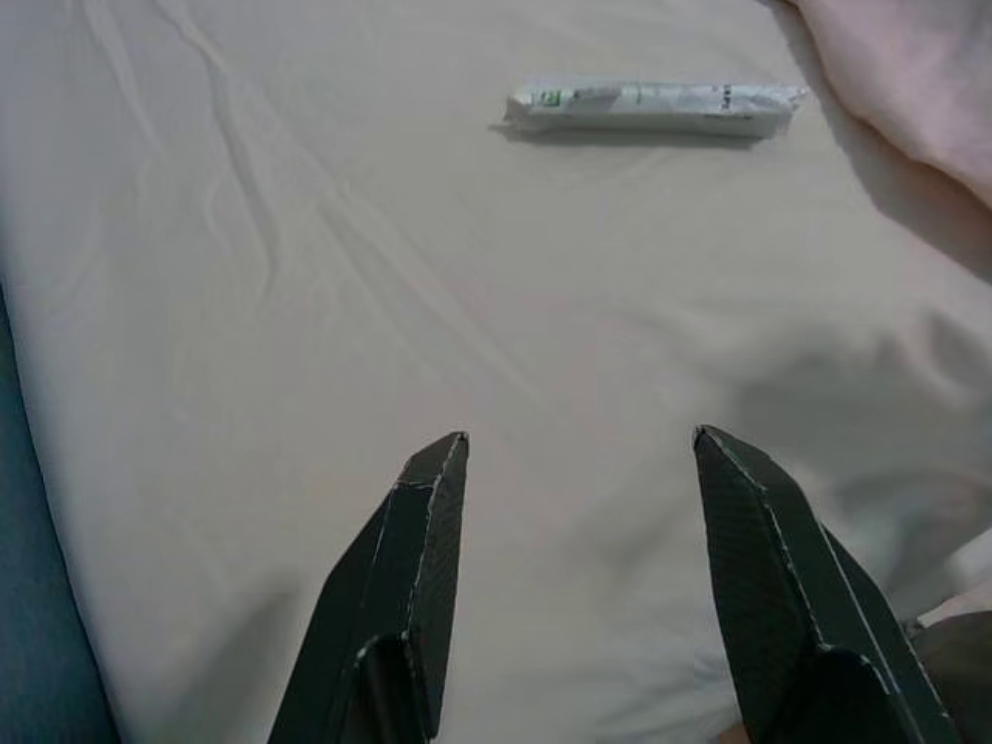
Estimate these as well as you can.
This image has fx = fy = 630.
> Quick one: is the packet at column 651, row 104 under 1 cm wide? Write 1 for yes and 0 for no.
0
